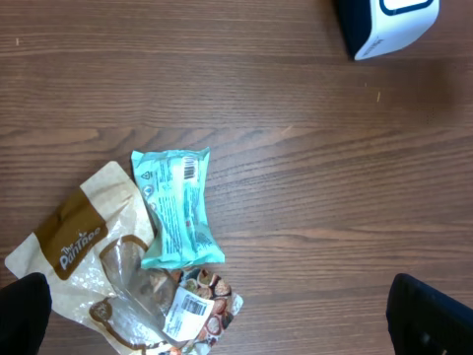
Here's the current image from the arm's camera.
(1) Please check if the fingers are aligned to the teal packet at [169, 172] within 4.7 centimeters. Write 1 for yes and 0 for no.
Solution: 0
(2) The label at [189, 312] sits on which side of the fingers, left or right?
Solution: Left.
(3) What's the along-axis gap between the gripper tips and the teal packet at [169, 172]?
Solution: 0.233 meters.
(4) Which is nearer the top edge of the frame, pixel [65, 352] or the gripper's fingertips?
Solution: The gripper's fingertips.
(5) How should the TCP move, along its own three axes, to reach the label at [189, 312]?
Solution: Left by 0.023 meters, down by 0.177 meters, forward by 0.147 meters.
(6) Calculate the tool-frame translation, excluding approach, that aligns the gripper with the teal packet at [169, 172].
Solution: Left by 0.046 meters, down by 0.069 meters.
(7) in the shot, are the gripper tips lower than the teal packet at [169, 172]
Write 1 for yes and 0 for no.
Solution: 1.
